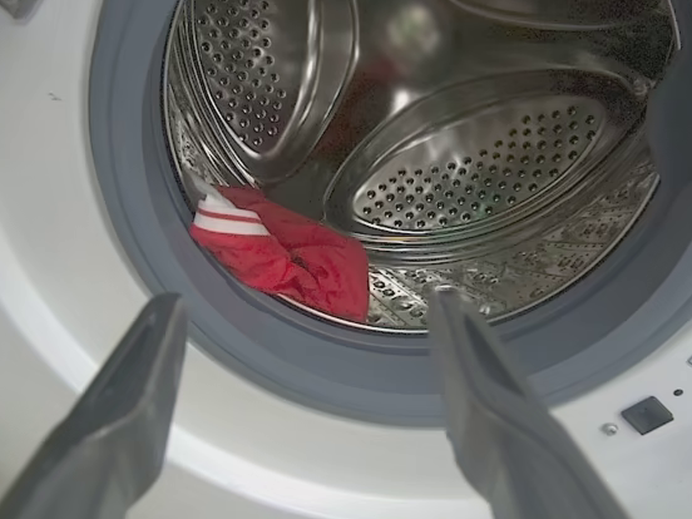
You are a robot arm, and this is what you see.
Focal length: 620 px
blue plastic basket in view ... No.
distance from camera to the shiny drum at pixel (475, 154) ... 70.6 cm.
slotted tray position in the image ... Not visible.
